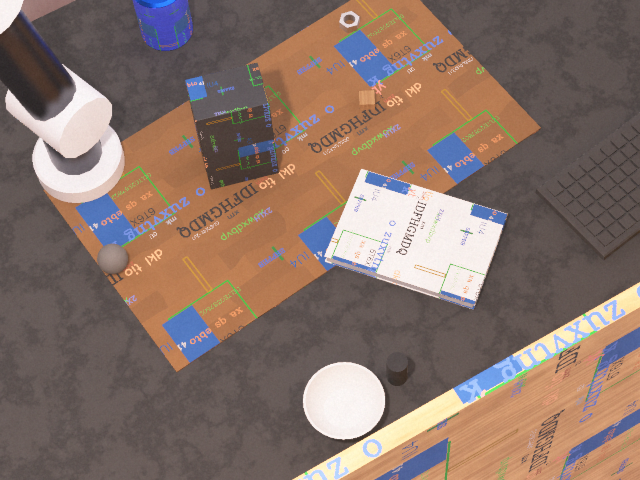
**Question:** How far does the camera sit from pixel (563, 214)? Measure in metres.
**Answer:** Somewhere near 1.90m.

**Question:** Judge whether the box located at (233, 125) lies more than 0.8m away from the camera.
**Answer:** yes

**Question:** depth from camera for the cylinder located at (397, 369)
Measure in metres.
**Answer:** It's roughly 1.77m from the lens.

